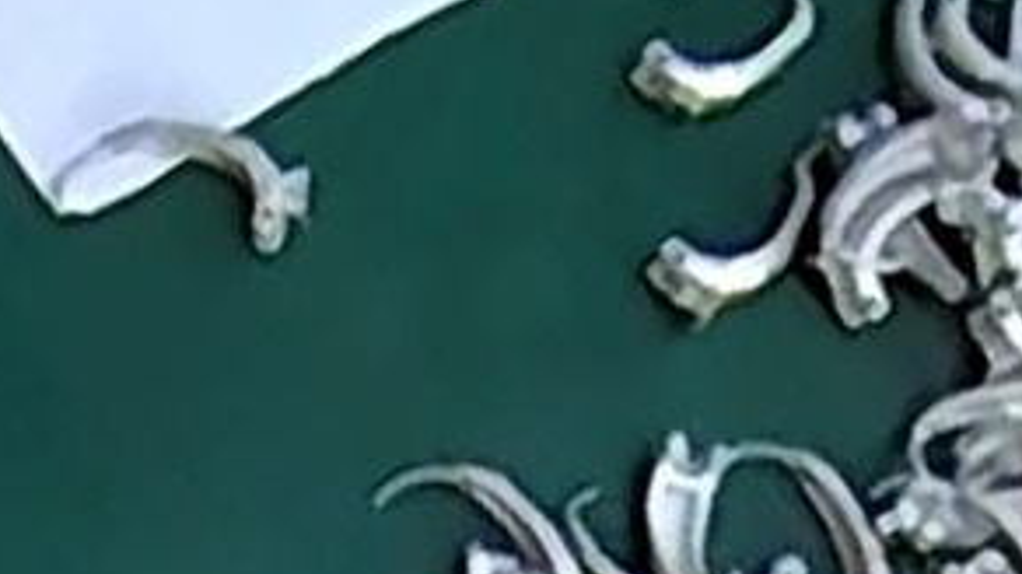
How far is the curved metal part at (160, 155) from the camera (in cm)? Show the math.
Opposite edges: (60, 167), (307, 216)
Physical span: about 2.4 cm
Span in the image = sqrt((307 - 60)^2 + (216 - 167)^2) = 252 px
Focal length: about 2720 px
Depth = focal length * physical span / span in the image = 2720 * 2.4 / 252 = 25.9 cm
